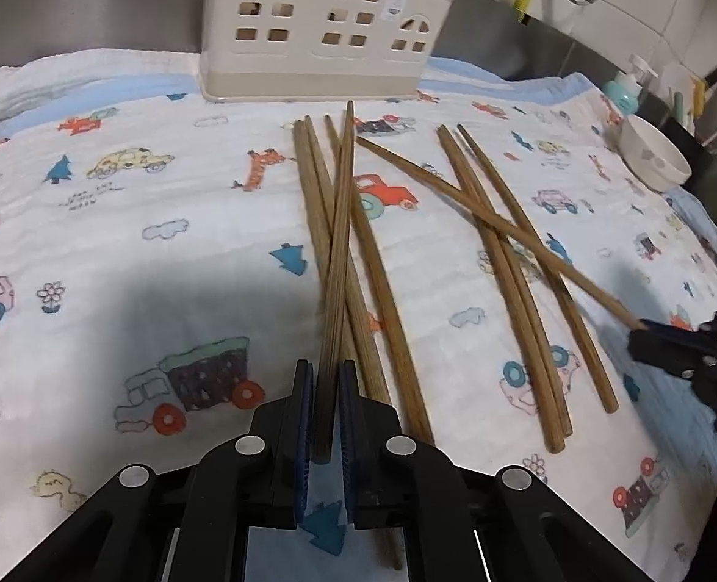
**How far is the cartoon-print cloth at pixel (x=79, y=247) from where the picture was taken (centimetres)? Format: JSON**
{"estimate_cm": 13.3}

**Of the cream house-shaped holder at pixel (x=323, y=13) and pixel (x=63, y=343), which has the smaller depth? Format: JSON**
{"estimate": "pixel (x=63, y=343)"}

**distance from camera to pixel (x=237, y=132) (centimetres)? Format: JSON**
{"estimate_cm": 21.1}

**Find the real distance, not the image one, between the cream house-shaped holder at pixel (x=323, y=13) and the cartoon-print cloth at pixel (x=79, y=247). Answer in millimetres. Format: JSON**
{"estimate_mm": 211}

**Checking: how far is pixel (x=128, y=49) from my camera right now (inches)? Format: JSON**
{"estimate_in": 8.4}

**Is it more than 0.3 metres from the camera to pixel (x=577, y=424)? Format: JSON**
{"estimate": false}

